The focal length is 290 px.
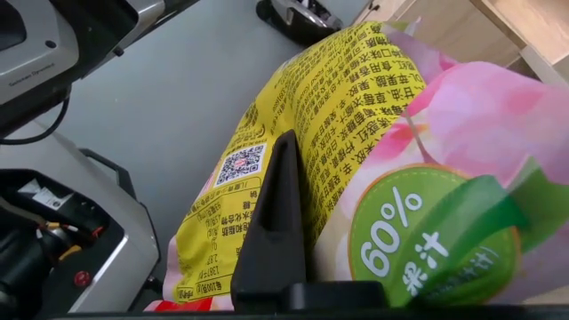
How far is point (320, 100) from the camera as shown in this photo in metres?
0.096

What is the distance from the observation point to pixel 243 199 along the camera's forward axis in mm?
109

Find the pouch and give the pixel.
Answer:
[356, 132]

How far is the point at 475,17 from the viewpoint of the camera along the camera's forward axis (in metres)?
0.662

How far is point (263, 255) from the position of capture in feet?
0.234

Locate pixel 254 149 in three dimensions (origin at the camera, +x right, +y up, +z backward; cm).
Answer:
(-1.2, 0.4, -12.3)

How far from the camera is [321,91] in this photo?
0.097m

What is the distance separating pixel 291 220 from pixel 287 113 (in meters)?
0.048

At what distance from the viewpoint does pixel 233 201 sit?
4.36 inches

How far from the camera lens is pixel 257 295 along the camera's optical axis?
65 mm

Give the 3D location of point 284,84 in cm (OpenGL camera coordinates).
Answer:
(0.1, 3.0, -11.9)

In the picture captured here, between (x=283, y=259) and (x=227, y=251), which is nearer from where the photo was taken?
(x=283, y=259)

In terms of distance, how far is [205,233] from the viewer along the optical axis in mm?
115

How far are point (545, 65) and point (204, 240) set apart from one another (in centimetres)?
82.5

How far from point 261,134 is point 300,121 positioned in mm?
30

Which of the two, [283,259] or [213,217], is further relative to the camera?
[213,217]
